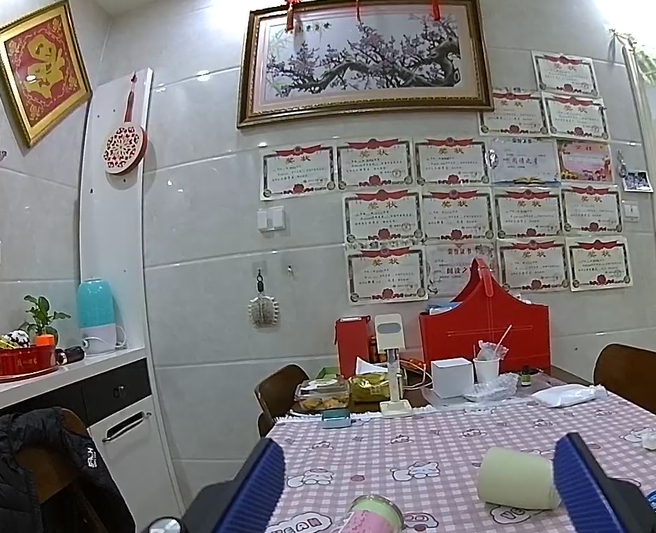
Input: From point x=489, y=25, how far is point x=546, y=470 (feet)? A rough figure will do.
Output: 6
